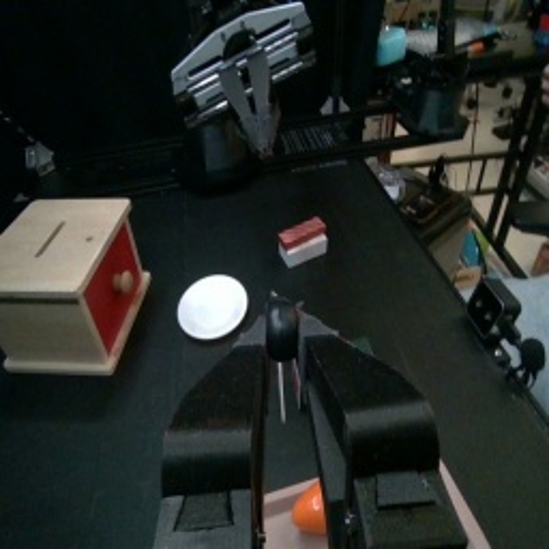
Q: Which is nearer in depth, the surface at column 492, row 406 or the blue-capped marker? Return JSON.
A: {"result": null}
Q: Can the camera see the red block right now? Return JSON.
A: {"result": true}
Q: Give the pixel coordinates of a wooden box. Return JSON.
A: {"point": [65, 286]}
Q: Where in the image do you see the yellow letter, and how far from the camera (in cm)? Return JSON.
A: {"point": null, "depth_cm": null}
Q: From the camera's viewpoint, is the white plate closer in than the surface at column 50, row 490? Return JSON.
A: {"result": false}
